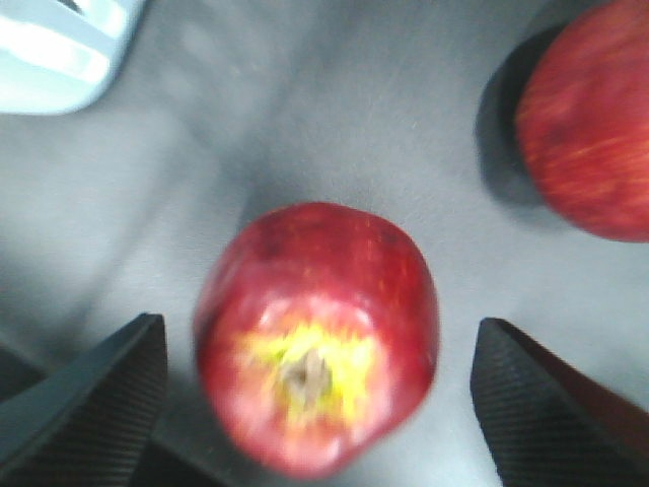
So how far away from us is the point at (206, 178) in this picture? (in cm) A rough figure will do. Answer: 19
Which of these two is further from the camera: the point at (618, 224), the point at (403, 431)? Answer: point at (403, 431)
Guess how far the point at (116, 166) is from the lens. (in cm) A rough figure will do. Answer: 18
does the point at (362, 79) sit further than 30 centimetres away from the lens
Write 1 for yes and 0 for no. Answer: 0
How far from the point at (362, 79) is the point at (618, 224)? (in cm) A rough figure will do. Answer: 10
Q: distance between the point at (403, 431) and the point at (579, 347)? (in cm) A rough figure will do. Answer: 7
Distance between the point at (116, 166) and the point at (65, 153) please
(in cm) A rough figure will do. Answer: 2
